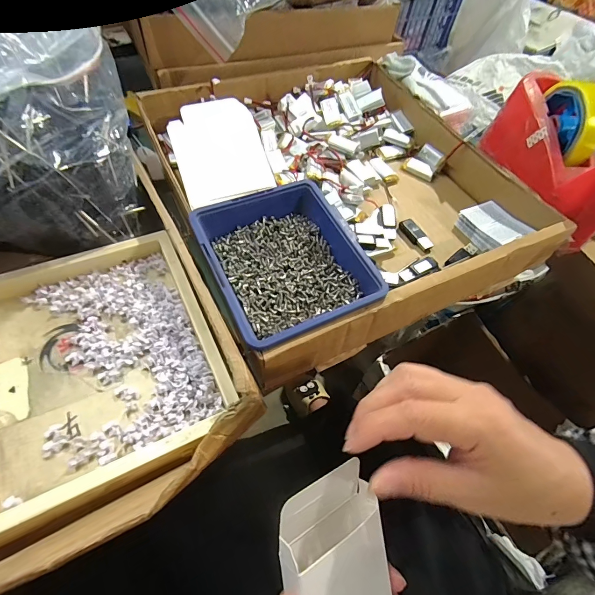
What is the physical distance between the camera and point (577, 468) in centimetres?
19.2

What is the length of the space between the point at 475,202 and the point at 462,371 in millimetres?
479

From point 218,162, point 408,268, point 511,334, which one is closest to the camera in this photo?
point 408,268

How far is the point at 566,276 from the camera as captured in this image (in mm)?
558

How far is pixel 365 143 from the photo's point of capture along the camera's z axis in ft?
1.521

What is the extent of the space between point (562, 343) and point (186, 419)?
77.7cm

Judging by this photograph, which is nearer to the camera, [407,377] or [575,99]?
[407,377]

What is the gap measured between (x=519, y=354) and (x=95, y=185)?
93.7 centimetres

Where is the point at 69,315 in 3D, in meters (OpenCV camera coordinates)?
(-0.192, 0.015, 0.295)

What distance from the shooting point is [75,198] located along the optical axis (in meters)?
0.290

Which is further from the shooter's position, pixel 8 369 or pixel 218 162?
pixel 218 162

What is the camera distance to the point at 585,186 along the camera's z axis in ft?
1.097

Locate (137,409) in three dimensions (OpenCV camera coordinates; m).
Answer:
(-0.118, 0.083, 0.258)

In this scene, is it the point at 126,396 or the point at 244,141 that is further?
the point at 244,141

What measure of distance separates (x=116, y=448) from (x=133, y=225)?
198mm

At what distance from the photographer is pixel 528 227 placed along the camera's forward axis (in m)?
0.383

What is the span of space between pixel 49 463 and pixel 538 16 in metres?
2.619

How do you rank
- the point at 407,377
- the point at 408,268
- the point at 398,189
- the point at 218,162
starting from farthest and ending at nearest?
1. the point at 398,189
2. the point at 218,162
3. the point at 408,268
4. the point at 407,377

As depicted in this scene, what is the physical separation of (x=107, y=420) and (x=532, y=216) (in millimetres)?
451

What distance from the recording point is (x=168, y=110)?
43.0 centimetres

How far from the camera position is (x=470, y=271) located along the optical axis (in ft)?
1.002

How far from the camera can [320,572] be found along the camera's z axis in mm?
191

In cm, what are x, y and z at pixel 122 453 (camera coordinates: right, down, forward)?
(-12.0, 10.7, 24.0)
